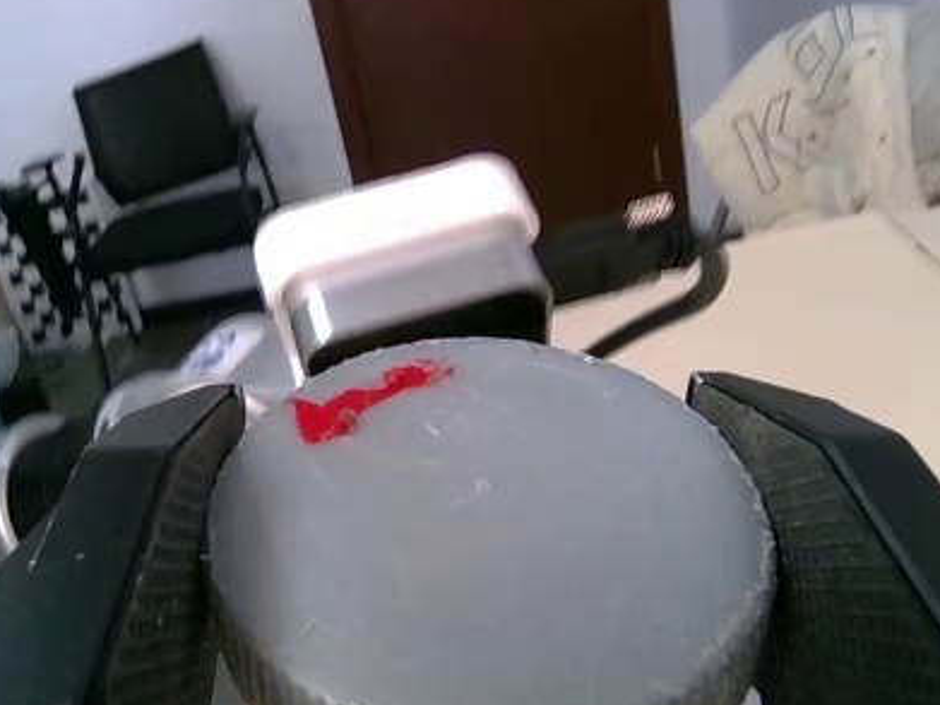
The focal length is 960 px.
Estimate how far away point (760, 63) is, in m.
1.32
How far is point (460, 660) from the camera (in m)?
0.07
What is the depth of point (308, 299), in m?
0.16
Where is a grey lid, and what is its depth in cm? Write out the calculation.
Location: (494, 593)
Opposite edges: (212, 533), (762, 625)
Span in pixels = sqrt((762 - 212)**2 + (625 - 533)**2) = 558 px
Physical span ~ 4.6 cm
Depth = focal length * physical span / span in pixels = 960 * 4.6 / 558 = 7.9 cm
